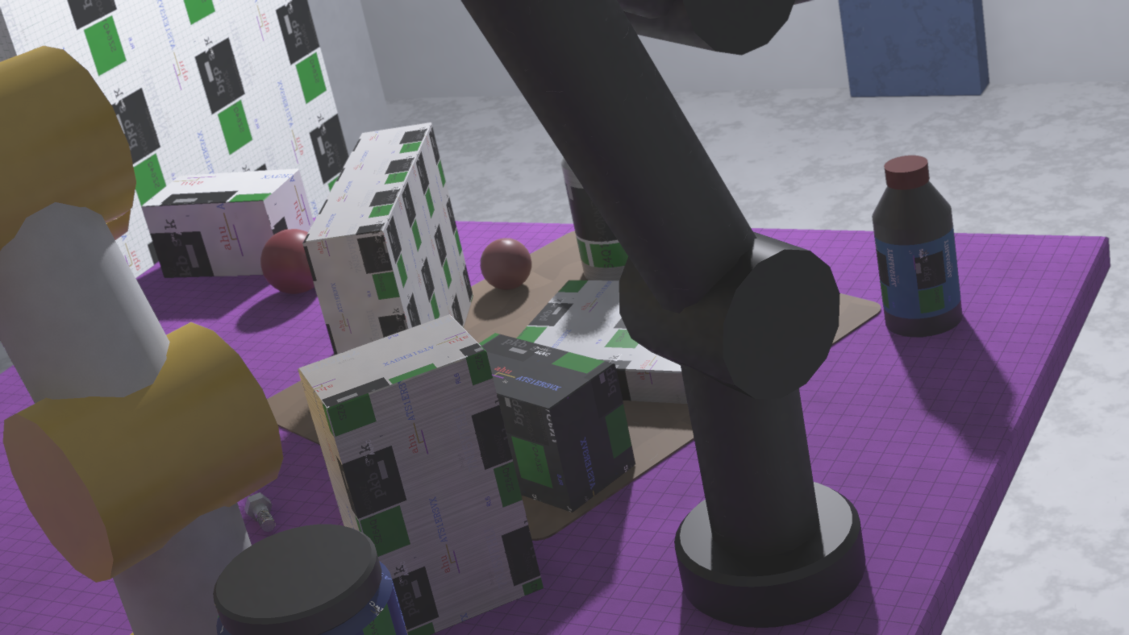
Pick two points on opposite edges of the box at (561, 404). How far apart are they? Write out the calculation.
Real span ≈ 10.7 cm
Endpoints: (545, 346), (587, 499)
Span in pixels = √((587 − 545)² + (499 − 346)²) = 159 px
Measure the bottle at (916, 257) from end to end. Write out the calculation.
Real span ≈ 13.0 cm
Endpoints: (904, 155), (926, 336)
Span in pixels = √((926 − 904)² + (336 − 155)²) = 182 px
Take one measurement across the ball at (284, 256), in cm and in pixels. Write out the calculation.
Real span ≈ 5.4 cm
Endpoints: (282, 231), (289, 294)
Span in pixels = √((289 − 282)² + (294 − 231)²) = 63 px
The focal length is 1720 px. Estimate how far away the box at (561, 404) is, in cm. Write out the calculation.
Depth = focal length × real span ÷ span in pixels = 1720 × 10.7 ÷ 159 = 115.7 cm
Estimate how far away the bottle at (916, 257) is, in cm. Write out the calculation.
Depth = focal length × real span ÷ span in pixels = 1720 × 13.0 ÷ 182 = 122.9 cm
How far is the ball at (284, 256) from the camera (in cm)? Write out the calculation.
Depth = focal length × real span ÷ span in pixels = 1720 × 5.4 ÷ 63 = 147.4 cm
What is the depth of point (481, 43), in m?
4.23
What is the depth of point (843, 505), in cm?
98.9
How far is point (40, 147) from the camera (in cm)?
87.2
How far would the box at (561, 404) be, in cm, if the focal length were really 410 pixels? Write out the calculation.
Depth = focal length × real span ÷ span in pixels = 410 × 10.7 ÷ 159 = 27.6 cm
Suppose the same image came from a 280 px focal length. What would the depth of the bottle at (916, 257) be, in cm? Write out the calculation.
Depth = focal length × real span ÷ span in pixels = 280 × 13.0 ÷ 182 = 20.0 cm
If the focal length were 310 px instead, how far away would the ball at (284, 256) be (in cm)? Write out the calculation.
Depth = focal length × real span ÷ span in pixels = 310 × 5.4 ÷ 63 = 26.6 cm
